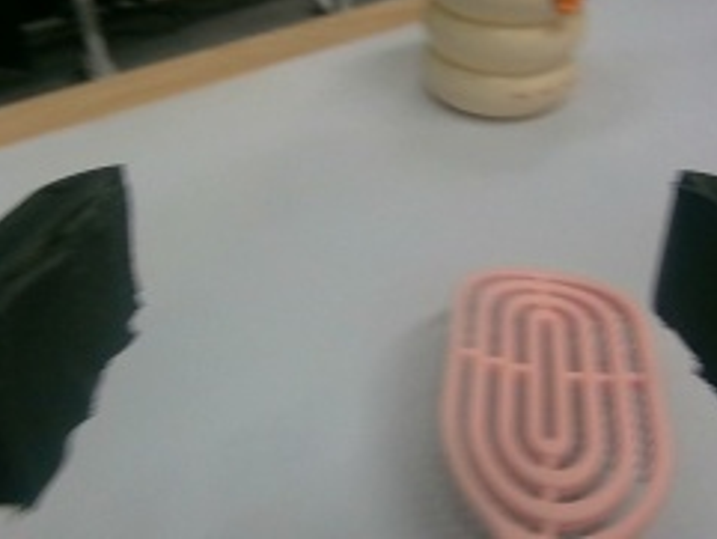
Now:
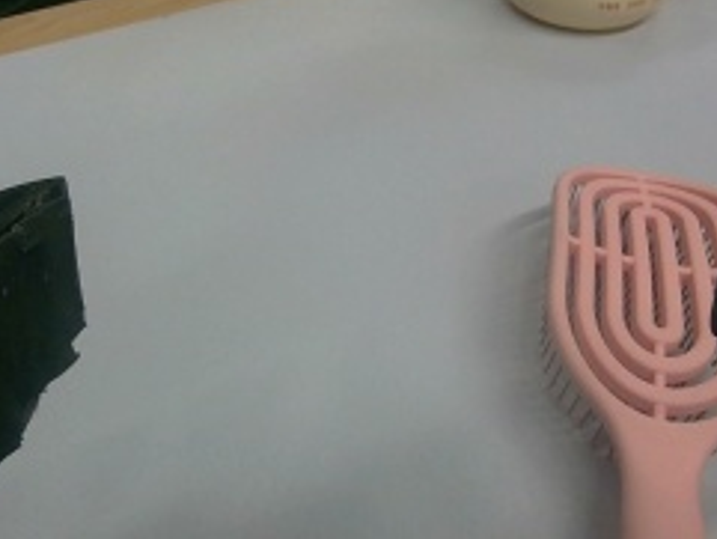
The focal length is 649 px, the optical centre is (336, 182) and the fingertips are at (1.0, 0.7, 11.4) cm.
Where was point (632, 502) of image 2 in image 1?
out of view
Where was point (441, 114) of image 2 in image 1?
[361, 212]
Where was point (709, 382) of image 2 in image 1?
[599, 491]
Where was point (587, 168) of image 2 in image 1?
[489, 270]
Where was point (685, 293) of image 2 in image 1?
[577, 400]
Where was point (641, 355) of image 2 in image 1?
[531, 471]
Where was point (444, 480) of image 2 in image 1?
out of view
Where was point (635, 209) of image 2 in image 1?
[532, 313]
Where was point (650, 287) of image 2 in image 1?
[542, 396]
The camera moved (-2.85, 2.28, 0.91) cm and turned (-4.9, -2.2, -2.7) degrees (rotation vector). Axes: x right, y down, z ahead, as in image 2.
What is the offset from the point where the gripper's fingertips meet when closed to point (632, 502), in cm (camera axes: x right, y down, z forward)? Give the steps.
Same point in image 1: out of view, so can't triangulate
Depth by eye ≈ 17.2 cm
Right of the camera = (x − centre x) × depth / focal length = (632 − 336) × 17.2 / 649 = 7.8 cm
Down from the camera = (y − centre y) × depth / focal length = (502 − 182) × 17.2 / 649 = 8.5 cm
From the fingertips = (right, down, depth) − fingertips = (7.8, 8.5, 17.2) − (1.0, 0.7, 11.4) = (6.8, 7.8, 5.8) cm
Between the fingers? no
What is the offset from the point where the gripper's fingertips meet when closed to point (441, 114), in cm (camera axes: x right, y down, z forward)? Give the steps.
Same point in image 1: (361, 212)
Lens distortion: small
Corrected for the turn = (361, 212) rotated by (4.9, 2.2, 2.7) degrees = (386, 158)
Disparity in x = 386 − 441 = -55 px
Pixels from centre = 386 − 336 = 50 px
Depth = (focal length × move right − pixels from centre × move ahead) / disparity = (649 × (-2.85) − 50 × 0.91) / (-55) = (-1849.65 − 45.5) / (-55) = -1895.15 / (-55) = 34.5 cm
Right of the camera = (x − centre x) × depth / focal length = (441 − 336) × 34.5 / 649 = 5.6 cm
Down from the camera = (y − centre y) × depth / focal length = (114 − 182) × 34.5 / 649 = -3.6 cm
From the fingertips = (right, down, depth) − fingertips = (5.6, -3.6, 34.5) − (1.0, 0.7, 11.4) = (4.6, -4.3, 23.1) cm
Between the fingers? no
